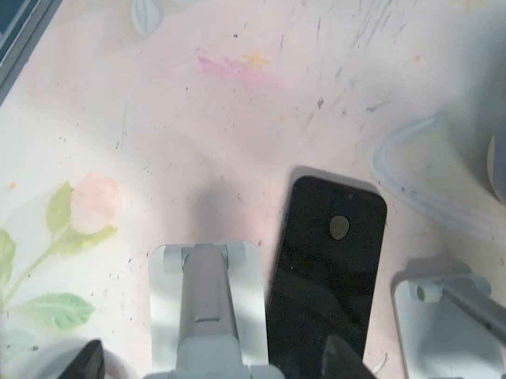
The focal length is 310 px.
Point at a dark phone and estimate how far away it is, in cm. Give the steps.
Pixel: (324, 269)
Edge pixels: (271, 283), (371, 300)
Apparent size = √((371 - 271)² + (300 - 283)²) = 101 px
Actual size ≈ 7.4 cm
Distance = focal length · actual size / apparent size = 310 · 7.4 / 101 = 22.7 cm
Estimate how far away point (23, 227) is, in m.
0.26
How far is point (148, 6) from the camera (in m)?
0.29
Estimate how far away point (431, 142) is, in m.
0.26
